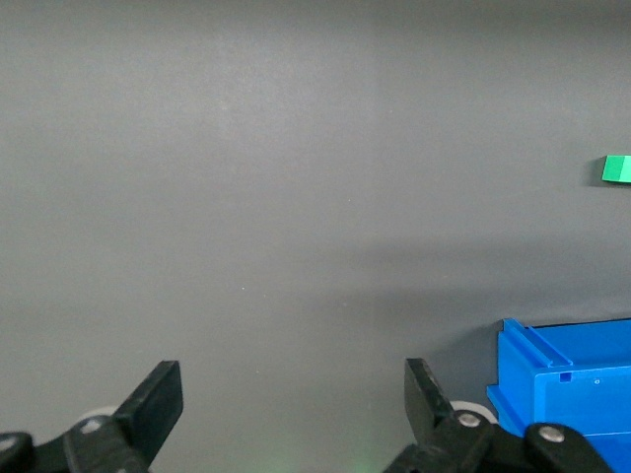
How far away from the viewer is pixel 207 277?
1.934 ft

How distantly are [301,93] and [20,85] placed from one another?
1.293ft

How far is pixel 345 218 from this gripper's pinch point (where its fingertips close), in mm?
412

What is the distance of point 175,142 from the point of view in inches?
21.39

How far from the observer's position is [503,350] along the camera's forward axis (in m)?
0.572

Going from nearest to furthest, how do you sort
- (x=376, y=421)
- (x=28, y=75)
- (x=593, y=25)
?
(x=593, y=25)
(x=28, y=75)
(x=376, y=421)

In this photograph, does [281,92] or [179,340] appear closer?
[281,92]

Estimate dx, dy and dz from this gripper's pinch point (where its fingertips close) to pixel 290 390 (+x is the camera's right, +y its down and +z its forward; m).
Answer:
(-0.036, 0.186, 0.466)

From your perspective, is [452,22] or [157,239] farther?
[157,239]

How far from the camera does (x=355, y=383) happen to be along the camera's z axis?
62.4cm

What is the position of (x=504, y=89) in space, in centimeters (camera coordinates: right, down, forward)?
(25.2, -20.6, 51.5)

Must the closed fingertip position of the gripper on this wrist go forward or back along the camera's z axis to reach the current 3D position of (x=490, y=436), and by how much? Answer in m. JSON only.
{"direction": "back", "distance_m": 0.065}

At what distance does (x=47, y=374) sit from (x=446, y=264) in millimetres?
677

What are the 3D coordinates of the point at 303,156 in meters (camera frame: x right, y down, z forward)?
(-0.022, -0.120, 0.543)

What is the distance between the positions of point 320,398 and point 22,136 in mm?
604

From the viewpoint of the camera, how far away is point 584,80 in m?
0.510

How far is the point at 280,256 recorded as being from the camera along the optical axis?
578 millimetres

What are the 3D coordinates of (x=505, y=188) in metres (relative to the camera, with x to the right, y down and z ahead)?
(0.268, -0.075, 0.546)

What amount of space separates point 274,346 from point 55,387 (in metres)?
0.385

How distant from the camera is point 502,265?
0.572m

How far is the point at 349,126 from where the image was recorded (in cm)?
53.2

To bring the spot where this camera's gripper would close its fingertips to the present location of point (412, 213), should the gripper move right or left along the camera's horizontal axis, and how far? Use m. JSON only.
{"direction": "right", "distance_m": 0.148}

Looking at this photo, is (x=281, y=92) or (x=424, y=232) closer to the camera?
(x=281, y=92)

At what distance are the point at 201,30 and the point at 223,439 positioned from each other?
0.643m

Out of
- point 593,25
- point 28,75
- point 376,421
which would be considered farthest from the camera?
point 376,421

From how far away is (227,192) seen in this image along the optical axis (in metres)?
0.558

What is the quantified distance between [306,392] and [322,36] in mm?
539
